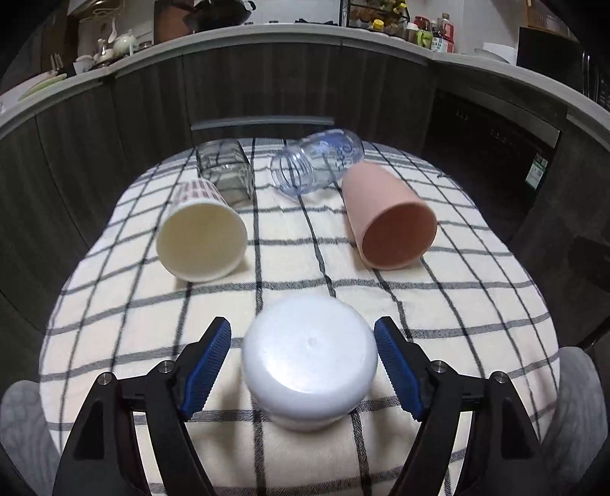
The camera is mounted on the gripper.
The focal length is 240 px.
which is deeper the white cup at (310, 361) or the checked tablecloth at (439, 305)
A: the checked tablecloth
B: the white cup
A
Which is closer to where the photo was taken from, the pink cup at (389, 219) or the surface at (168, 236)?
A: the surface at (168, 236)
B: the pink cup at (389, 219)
A
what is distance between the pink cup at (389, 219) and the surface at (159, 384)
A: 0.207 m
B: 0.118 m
A
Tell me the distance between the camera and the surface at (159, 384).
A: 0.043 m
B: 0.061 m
B
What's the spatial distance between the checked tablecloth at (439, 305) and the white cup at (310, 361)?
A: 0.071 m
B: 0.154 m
B
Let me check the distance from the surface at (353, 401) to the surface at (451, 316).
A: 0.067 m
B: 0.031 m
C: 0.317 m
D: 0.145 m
D
